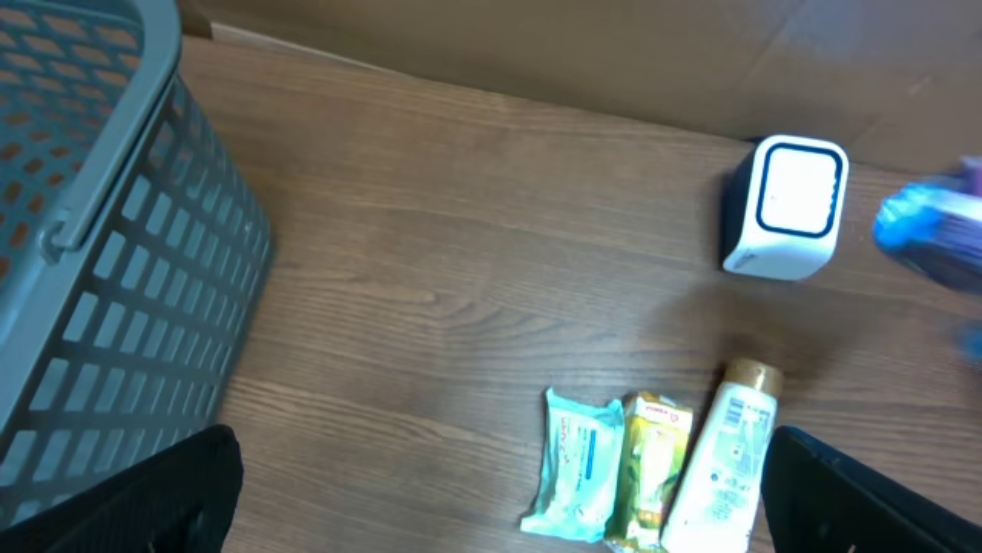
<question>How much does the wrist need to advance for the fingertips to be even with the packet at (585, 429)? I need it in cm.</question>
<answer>Close to 27.1cm.</answer>
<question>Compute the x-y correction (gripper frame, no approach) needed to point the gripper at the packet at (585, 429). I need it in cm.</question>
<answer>Move the gripper 8.3cm right and 24.5cm down.</answer>
